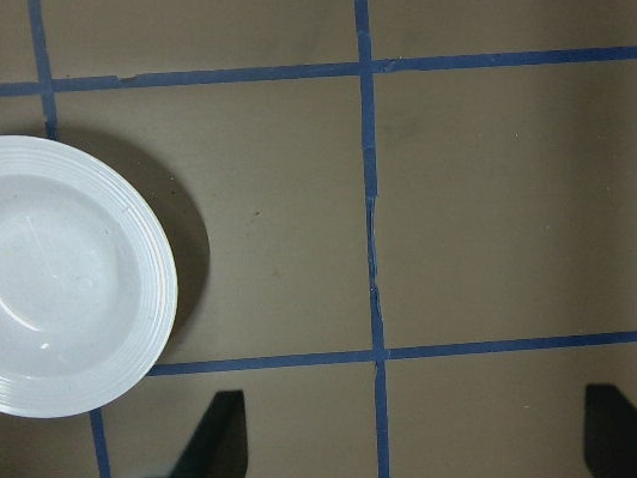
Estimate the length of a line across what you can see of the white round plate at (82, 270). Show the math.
Real size ≈ 20.7 cm
Edge pixels: (80, 151), (80, 411)
Apparent size = 411 - 151 = 260 px
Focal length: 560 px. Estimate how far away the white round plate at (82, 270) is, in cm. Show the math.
Distance from the camera = focal length * real size / apparent size = 560 * 20.7 / 260 = 44.6 cm
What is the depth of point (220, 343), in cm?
46.8
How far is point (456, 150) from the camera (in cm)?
44.9
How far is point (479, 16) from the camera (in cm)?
43.1
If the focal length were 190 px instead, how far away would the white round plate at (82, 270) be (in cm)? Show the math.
Distance from the camera = focal length * real size / apparent size = 190 * 20.7 / 260 = 15.1 cm
